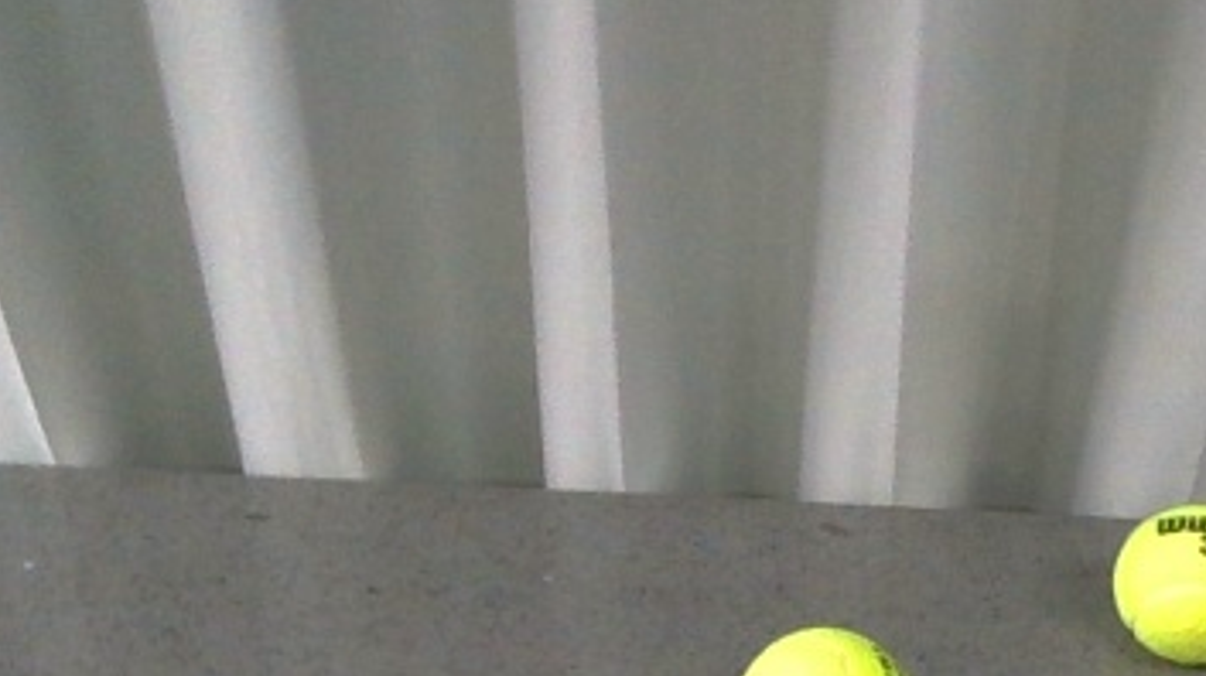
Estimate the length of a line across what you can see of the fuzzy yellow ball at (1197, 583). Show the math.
Actual span ≈ 6.7 cm
Edges: (1197, 507), (1197, 664)
Span in pixels = 664 − 507 = 157 px
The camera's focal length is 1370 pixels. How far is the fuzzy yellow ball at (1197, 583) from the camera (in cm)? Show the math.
Distance from the camera = focal length × actual span / span in pixels = 1370 × 6.7 / 157 = 58.5 cm
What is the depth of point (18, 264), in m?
0.63
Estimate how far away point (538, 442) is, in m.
0.70
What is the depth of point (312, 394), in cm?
66.4
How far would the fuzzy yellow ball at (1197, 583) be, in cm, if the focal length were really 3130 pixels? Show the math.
Distance from the camera = focal length × actual span / span in pixels = 3130 × 6.7 / 157 = 133.6 cm
